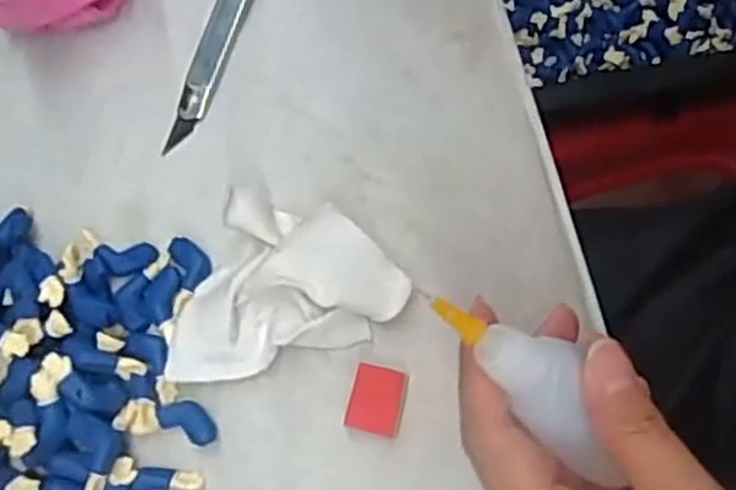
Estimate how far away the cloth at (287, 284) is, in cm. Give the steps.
Opposite edges: (185, 303), (407, 302)
Physical size ≈ 7.8 cm
Apparent size = √((407 − 185)² + (303 − 302)²) = 222 px
Focal length ≈ 800 px
Distance = focal length × physical size ÷ apparent size = 800 × 7.8 ÷ 222 = 28.1 cm
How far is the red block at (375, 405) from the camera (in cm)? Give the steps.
Opposite edges: (385, 366), (369, 433)
Physical size ≈ 2.4 cm
Apparent size = √((385 − 369)² + (433 − 366)²) = 69 px
Distance = focal length × physical size ÷ apparent size = 800 × 2.4 ÷ 69 = 27.8 cm
